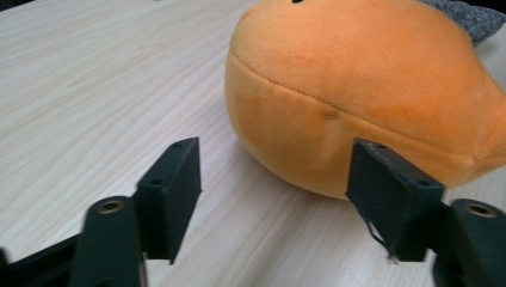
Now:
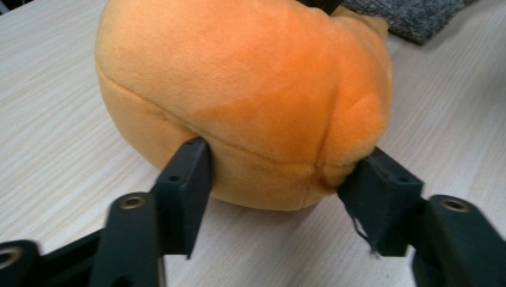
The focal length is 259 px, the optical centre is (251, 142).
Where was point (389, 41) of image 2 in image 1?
hidden
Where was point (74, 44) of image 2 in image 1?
[111, 51]
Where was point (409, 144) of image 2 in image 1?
hidden
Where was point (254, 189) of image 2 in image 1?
hidden
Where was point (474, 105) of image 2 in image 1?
hidden
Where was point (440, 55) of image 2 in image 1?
hidden
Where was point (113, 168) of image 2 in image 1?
hidden
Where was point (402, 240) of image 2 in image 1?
on the gripper
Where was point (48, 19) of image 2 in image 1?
[70, 20]
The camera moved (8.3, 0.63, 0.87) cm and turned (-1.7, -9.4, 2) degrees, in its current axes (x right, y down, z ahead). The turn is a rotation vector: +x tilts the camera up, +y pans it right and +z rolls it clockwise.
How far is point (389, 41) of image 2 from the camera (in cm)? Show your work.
Match in image 1: hidden, so can't triangulate
Depth by eye ≈ 21.6 cm
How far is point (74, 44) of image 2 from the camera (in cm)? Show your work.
Match in image 1: (111, 51)
Lens distortion: small
Corrected for the turn = (111, 51) rotated by (1.7, 9.4, -2) degrees = (158, 53)
Shift in x = 158 − 74 = 84 px
Pixels from centre = 158 − 251 = -93 px
Depth = (focal length × move right − pixels from centre × move ahead) / shift = (259 × 8.3 − (-93) × 0.87) / 84 = (2149.7 − (-80.91)) / 84 = 2230.61 / 84 = 26.6 cm
